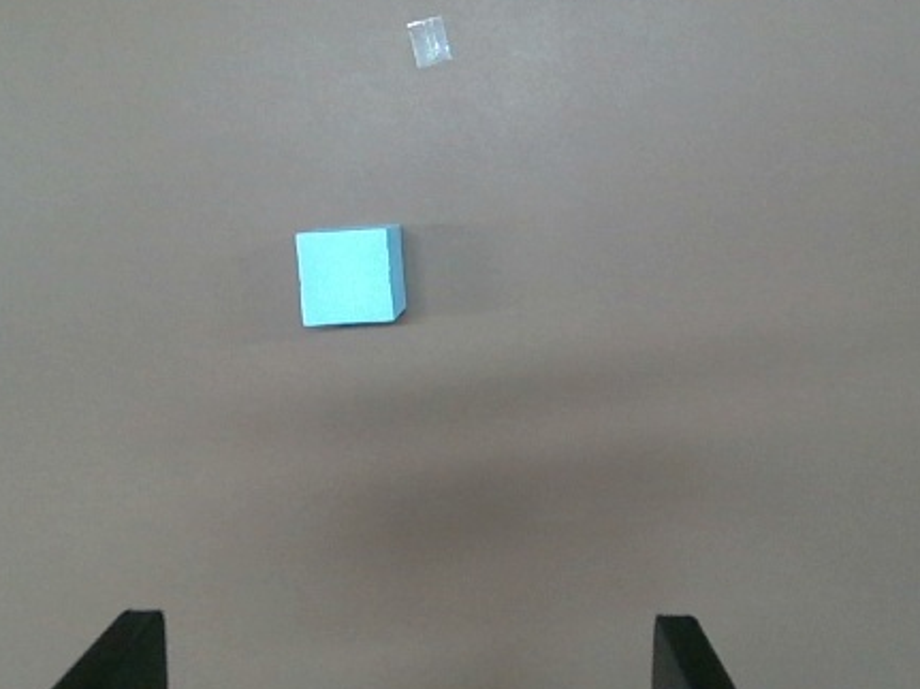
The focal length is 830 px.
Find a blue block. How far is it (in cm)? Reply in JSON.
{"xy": [353, 278], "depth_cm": 54.4}
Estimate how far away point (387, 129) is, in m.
0.569
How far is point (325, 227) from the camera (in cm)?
58.3
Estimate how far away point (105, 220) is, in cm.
58.9
